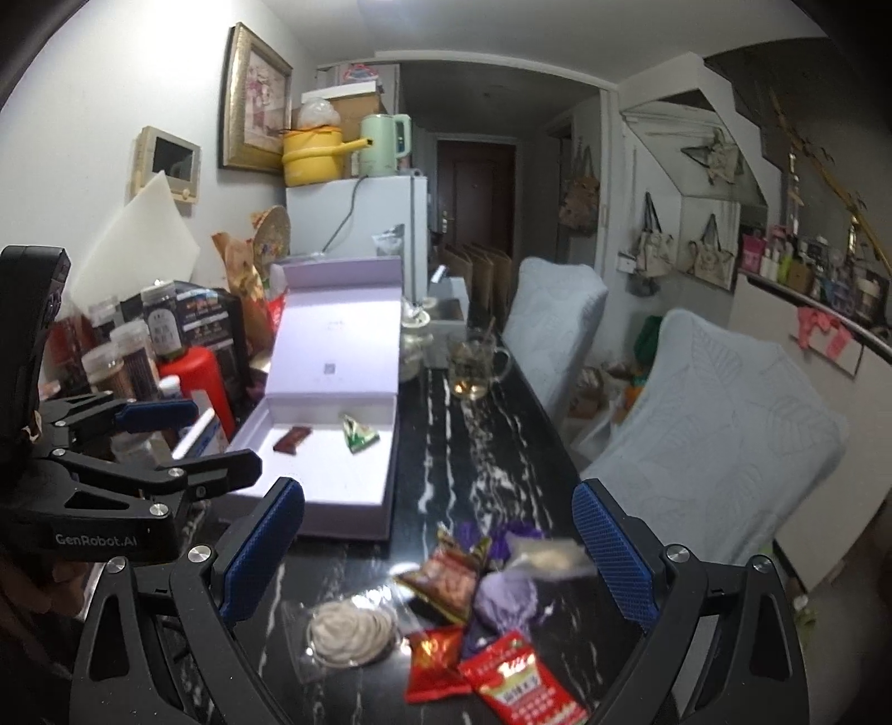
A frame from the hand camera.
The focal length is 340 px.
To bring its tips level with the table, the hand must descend 227 mm.
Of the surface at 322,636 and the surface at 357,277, the surface at 357,277 is higher.
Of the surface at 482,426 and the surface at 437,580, the surface at 482,426 is lower.
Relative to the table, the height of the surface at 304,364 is 92 mm.
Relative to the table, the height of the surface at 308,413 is 27 mm.
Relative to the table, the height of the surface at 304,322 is 142 mm.
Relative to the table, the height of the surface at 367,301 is 167 mm.
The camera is 320 mm above the table.
